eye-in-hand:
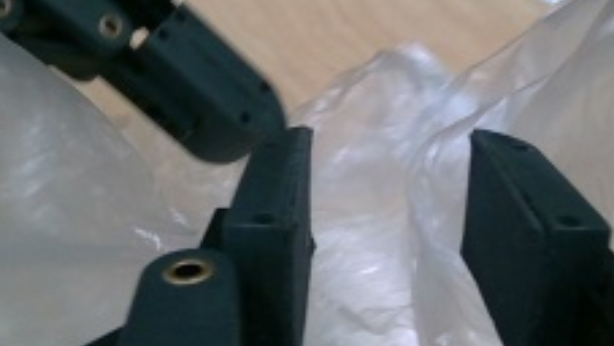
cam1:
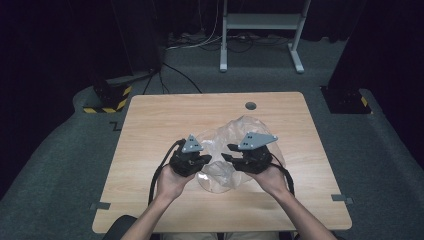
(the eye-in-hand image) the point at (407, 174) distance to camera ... 31.9 cm
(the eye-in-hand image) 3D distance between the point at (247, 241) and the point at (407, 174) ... 25.2 cm
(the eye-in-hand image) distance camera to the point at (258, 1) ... 41.9 cm
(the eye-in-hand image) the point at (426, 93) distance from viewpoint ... 35.4 cm
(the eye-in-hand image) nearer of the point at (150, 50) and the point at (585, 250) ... the point at (585, 250)
